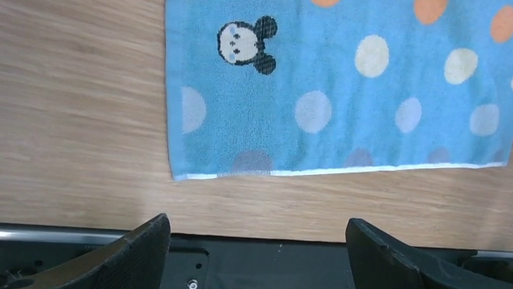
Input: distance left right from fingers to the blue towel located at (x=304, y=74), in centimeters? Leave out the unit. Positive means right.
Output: 4.1
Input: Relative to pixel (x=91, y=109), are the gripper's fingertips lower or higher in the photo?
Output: lower
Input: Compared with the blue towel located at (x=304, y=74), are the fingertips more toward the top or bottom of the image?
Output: bottom
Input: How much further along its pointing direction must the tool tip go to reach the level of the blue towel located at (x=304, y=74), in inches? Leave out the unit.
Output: 8.4
